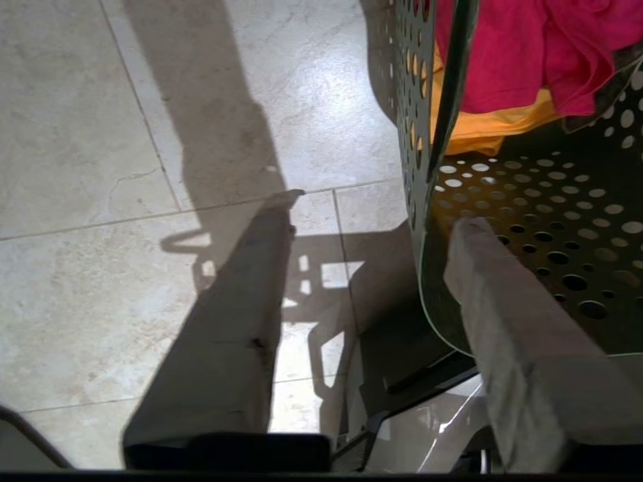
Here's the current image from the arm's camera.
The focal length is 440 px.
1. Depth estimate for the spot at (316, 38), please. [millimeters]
around 493 millimeters
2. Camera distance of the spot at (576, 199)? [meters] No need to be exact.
around 0.40 meters
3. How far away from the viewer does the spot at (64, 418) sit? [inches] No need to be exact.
around 33 inches
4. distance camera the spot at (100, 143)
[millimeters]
around 554 millimeters
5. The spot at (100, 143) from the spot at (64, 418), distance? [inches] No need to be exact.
around 23 inches
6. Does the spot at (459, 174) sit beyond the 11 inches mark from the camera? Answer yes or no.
yes
